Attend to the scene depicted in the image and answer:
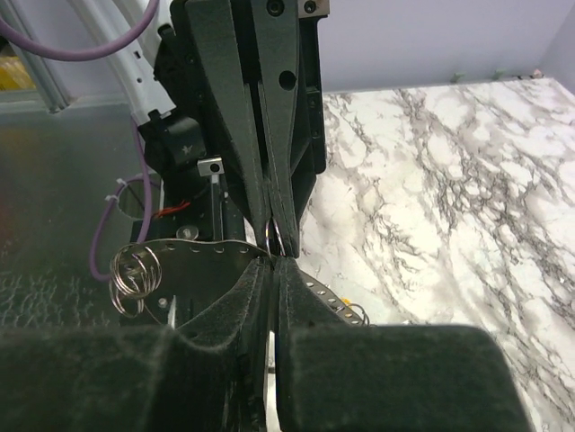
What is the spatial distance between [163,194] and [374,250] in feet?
1.037

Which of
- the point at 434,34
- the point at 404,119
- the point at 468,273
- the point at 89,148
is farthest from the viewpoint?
the point at 434,34

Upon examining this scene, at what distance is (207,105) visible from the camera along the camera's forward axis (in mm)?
185

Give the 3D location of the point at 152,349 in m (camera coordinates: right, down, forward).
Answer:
(-0.014, 0.014, 0.037)

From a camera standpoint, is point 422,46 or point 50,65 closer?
point 50,65

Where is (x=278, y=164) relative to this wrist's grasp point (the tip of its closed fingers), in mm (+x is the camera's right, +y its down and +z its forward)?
(1, -43, 6)

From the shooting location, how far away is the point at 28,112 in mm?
661

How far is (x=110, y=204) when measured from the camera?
0.514m

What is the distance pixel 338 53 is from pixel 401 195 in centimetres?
35.3

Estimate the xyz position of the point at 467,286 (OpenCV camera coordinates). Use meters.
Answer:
(0.224, 0.086, 0.443)

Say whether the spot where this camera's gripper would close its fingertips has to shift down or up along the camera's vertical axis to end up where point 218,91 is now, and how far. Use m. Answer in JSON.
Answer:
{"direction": "up", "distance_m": 0.077}

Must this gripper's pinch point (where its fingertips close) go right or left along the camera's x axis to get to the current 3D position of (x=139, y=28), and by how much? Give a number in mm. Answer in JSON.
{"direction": "left", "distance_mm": 121}

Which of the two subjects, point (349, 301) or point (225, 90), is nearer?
point (225, 90)

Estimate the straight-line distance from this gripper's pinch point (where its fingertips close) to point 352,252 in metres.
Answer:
0.337

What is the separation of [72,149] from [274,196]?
1.910ft

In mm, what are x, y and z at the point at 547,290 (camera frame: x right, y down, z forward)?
(326, 91, 440)

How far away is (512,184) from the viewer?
55.6 centimetres

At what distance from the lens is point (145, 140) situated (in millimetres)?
427

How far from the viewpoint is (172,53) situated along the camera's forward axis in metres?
0.289

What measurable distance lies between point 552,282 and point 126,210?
59.0 cm

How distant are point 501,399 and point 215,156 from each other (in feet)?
0.666

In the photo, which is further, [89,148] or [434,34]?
[434,34]

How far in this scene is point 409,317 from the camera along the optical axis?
417mm

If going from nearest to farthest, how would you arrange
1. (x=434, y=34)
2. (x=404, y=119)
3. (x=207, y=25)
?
(x=207, y=25) < (x=404, y=119) < (x=434, y=34)

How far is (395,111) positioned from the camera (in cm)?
67.6

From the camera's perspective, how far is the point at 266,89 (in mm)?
161

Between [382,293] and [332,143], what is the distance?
0.289 metres
